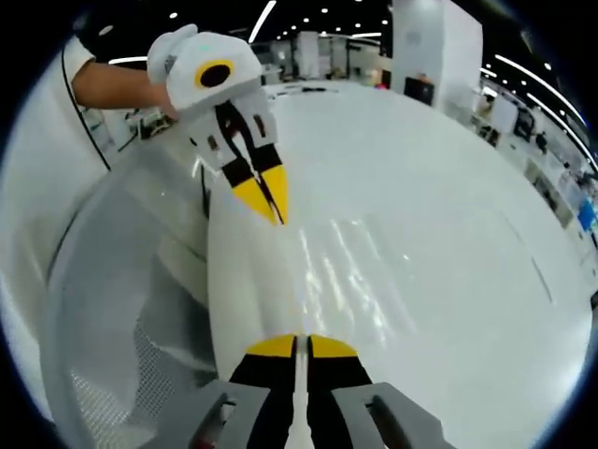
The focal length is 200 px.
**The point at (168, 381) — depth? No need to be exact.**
Around 12 cm.

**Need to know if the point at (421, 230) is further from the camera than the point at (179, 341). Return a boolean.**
True

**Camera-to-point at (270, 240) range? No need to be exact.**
Around 26 cm.

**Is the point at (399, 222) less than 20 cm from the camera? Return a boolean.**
False

